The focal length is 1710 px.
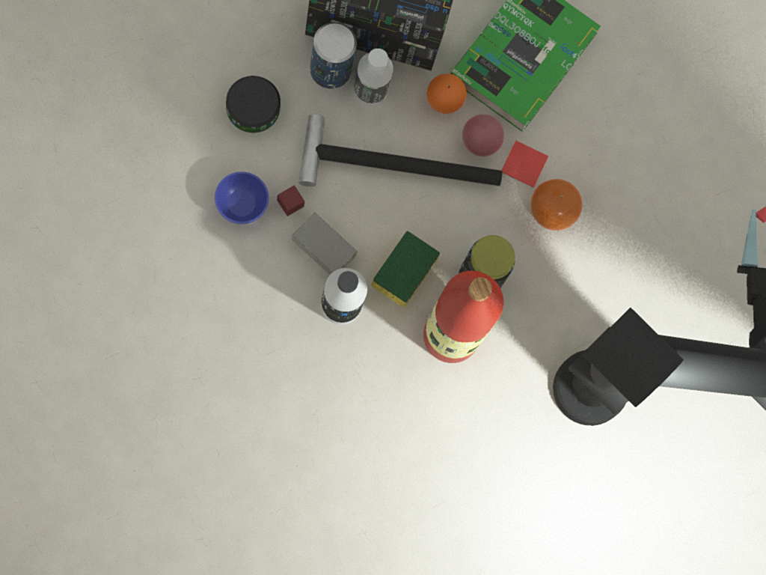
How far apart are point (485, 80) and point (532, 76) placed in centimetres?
7.7

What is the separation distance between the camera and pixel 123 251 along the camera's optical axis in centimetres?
261.6

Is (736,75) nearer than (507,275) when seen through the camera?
No

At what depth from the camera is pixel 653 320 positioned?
2.667m

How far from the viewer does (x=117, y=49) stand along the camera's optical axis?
269.2 cm

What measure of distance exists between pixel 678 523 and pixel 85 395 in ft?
3.009

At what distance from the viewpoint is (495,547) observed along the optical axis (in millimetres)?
2561

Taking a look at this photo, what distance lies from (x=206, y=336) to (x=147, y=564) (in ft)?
1.158

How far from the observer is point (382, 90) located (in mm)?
2650

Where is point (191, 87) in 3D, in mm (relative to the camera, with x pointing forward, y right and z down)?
(2688, -302, -314)

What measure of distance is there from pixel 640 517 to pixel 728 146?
61.9cm

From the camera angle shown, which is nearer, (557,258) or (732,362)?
(732,362)

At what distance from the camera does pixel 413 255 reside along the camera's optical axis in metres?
2.614

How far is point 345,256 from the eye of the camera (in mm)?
2616

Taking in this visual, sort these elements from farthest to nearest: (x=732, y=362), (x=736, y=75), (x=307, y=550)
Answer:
(x=736, y=75) > (x=307, y=550) > (x=732, y=362)

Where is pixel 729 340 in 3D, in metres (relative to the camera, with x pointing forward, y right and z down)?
(2.671, 0.543, 0.083)

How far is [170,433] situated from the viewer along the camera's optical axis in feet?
8.388
